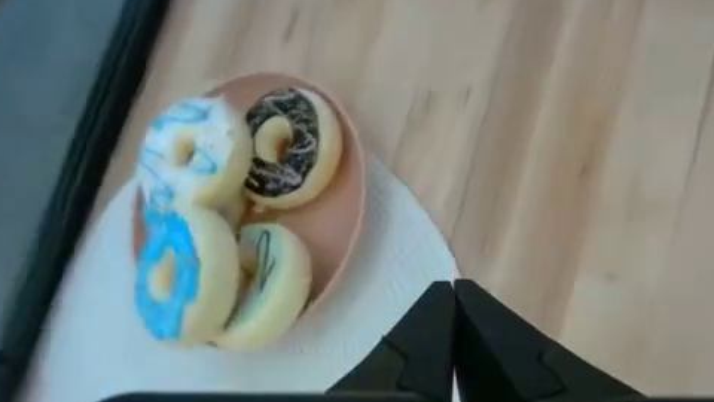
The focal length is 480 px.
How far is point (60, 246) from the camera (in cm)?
40.9
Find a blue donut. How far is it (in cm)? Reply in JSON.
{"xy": [167, 228], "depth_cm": 28.8}
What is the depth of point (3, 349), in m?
0.411
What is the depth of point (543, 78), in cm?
29.9
